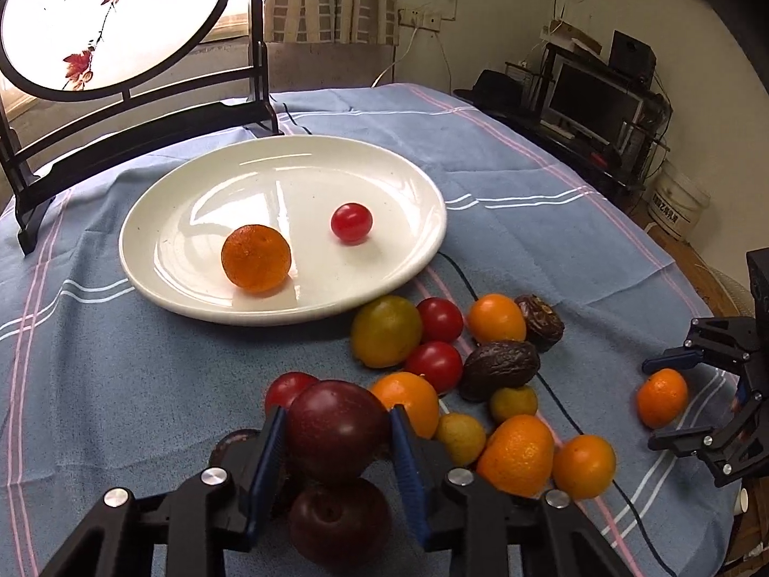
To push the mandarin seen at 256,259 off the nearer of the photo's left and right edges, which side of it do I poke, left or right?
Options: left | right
right

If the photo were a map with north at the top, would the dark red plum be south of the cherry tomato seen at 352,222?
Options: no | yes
yes

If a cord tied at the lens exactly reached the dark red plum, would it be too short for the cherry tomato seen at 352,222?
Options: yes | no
yes

